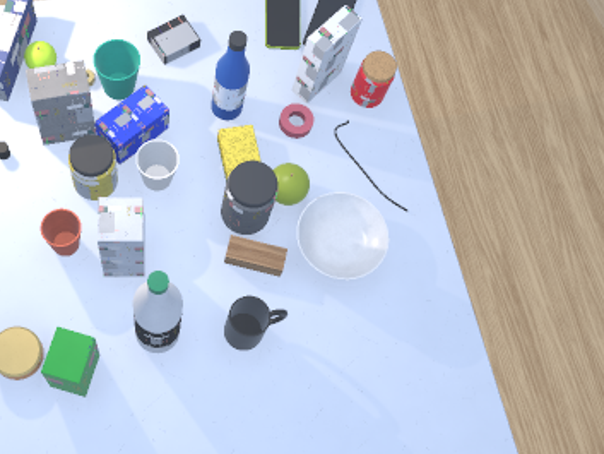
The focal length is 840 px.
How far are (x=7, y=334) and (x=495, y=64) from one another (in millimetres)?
1934

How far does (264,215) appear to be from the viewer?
143.7 cm

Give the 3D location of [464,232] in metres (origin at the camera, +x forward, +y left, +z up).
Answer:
(2.550, -0.477, -0.016)

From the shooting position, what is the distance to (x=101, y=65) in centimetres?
153.2

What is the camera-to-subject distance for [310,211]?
1523mm

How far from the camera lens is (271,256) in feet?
4.819

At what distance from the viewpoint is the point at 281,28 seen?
1669mm

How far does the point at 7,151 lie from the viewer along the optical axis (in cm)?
147.1

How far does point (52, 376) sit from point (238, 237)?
0.408m

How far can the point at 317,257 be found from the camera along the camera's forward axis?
4.957ft

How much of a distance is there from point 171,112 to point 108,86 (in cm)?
13.1

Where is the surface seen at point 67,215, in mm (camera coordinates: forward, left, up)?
(1400, 399, 21)

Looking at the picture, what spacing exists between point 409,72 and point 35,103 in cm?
158.4

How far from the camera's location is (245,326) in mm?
1450

